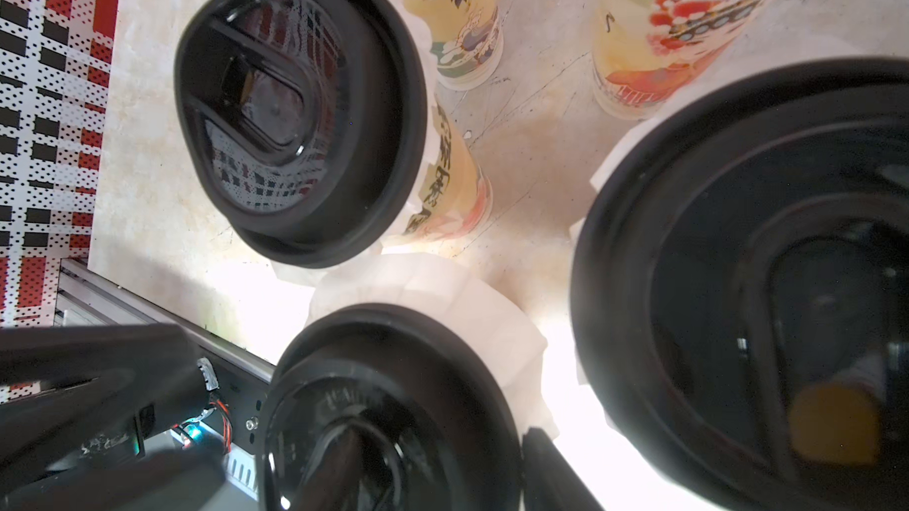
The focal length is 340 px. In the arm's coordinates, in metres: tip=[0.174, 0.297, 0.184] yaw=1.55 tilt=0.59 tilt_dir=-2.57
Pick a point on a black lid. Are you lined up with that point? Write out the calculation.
Black lid: pixel (301, 84)
Where the gripper would land: (441, 460)
Offset right in the picture ≈ -0.039 m
Offset up in the picture ≈ 0.101 m
Picture right, in the arm's axes = (cos(yaw), sin(yaw)) = (cos(1.55), sin(1.55)) = (0.021, 1.000)
Picture up, in the arm's axes = (-sin(yaw), cos(yaw)) = (-1.000, 0.021)
Move = offset right * picture right + offset up * picture up = -0.039 * (0.021, 1.000) + 0.101 * (-1.000, 0.021) = (-0.102, -0.037) m
Target = tip + move = (0.174, 0.297) + (-0.102, -0.037) = (0.072, 0.260) m
Distance to move = sqrt((-0.102)^2 + (-0.037)^2) = 0.109 m
Lined up (within 0.02 m)? 0.109 >= 0.02, so no
